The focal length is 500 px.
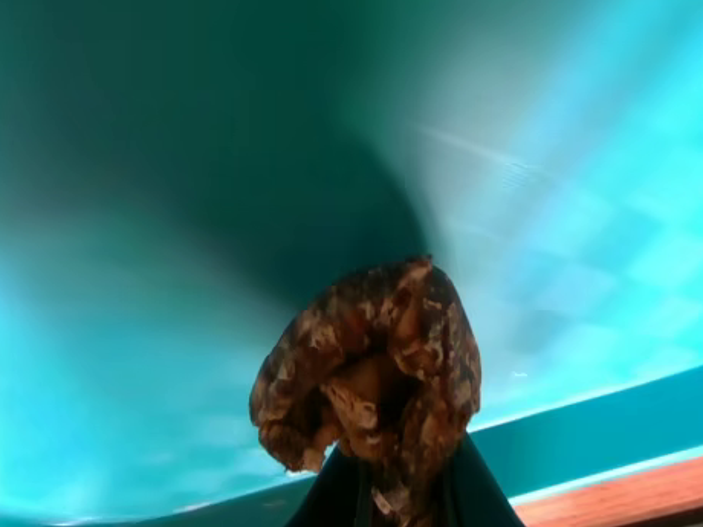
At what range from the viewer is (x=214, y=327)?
0.089 metres

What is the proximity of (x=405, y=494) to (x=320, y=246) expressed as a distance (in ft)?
0.125

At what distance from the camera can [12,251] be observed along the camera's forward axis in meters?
0.076

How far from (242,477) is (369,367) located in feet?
0.247

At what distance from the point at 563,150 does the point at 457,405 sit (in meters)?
0.039

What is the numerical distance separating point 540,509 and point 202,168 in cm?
16.5

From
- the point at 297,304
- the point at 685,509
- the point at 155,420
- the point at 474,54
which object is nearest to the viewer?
the point at 474,54

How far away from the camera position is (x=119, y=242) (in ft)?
0.249

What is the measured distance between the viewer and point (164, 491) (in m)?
0.131

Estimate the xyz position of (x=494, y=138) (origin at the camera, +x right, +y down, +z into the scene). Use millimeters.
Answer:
(19, -17, 66)

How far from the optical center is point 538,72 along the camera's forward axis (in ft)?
0.195

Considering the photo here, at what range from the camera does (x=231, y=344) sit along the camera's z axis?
9.2 cm

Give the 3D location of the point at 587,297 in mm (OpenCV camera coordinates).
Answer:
(44, 6, 88)

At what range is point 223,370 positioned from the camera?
9.7 cm

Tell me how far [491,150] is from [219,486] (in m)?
0.111

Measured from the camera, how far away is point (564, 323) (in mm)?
93

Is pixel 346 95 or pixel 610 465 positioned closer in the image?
pixel 346 95

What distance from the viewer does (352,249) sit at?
7.8 cm

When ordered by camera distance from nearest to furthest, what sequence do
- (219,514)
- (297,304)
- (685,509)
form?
(297,304) < (219,514) < (685,509)

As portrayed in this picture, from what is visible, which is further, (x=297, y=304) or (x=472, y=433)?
(x=472, y=433)

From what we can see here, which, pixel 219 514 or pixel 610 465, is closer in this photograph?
pixel 610 465

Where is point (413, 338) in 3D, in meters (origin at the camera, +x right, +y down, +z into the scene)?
(0.009, 0.010, 0.069)

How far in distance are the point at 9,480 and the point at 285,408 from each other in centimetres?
8.5
